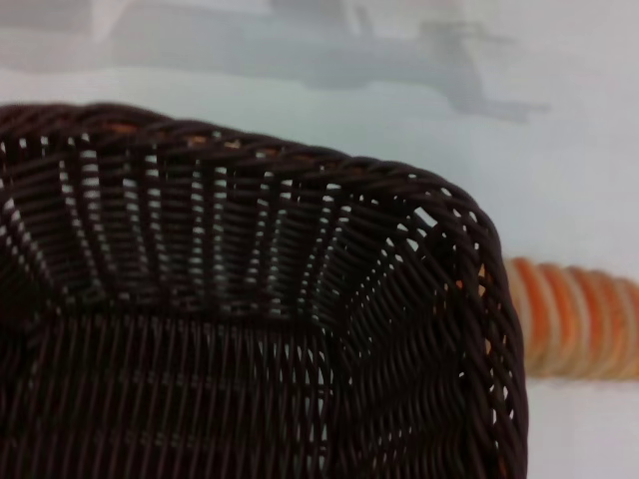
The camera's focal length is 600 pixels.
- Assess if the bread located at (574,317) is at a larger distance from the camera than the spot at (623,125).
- no
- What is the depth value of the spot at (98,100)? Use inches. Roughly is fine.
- about 13 in
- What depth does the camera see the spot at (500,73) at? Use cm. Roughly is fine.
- about 45 cm
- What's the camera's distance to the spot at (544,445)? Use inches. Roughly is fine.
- about 12 in
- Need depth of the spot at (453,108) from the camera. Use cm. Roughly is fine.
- about 42 cm
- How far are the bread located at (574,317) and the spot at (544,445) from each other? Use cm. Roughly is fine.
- about 7 cm
